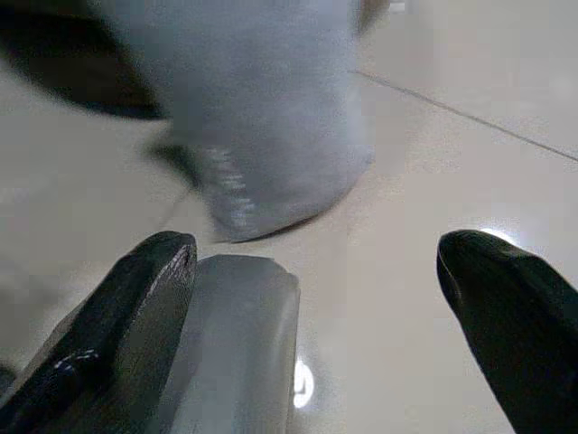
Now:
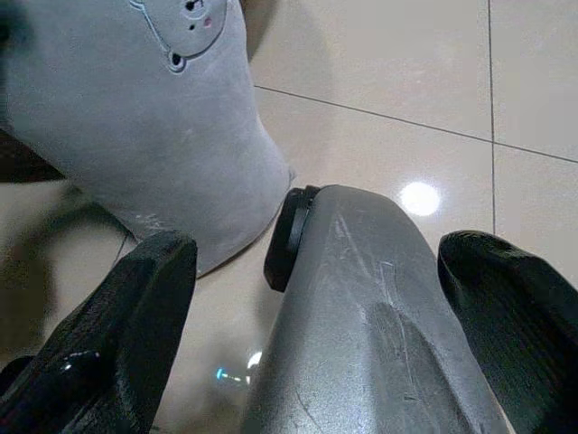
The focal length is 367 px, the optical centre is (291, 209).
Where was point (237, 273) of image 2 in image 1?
[295, 245]
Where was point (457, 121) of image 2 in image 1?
[575, 143]
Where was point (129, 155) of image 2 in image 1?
[221, 74]
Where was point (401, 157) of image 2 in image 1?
[498, 169]
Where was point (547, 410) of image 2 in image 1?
on the gripper
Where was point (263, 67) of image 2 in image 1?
[366, 54]
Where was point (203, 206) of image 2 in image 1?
[279, 155]
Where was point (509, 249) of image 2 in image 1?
on the gripper
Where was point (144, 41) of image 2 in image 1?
out of view
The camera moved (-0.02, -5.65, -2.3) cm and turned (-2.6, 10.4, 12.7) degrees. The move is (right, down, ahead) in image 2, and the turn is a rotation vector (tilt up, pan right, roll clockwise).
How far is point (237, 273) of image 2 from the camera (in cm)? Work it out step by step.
Same point in image 1: (295, 245)
Lens distortion: small
With the camera's turn undone = (295, 245) rotated by (2.6, -10.4, -12.7) degrees = (235, 234)
Parallax in y = 234 - 273 = -39 px
Pixels from centre = 234 - 209 = 25 px
Depth = (focal length * move down - pixels from centre * move ahead) / parallax = (367 * (-5.65) - 25 * (-2.3)) / (-39) = (-2073.55 - (-57.5)) / (-39) = -2016.05 / (-39) = 51.7 cm
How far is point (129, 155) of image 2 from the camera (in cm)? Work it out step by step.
Same point in image 1: (221, 74)
Lens distortion: small
With the camera's turn undone = (221, 74) rotated by (2.6, -10.4, -12.7) degrees = (114, 74)
Parallax in y = 74 - 155 = -81 px
Pixels from centre = 74 - 209 = -135 px
Depth = (focal length * move down - pixels from centre * move ahead) / parallax = (367 * (-5.65) - (-135) * (-2.3)) / (-81) = (-2073.55 - 310.5) / (-81) = -2384.05 / (-81) = 29.4 cm
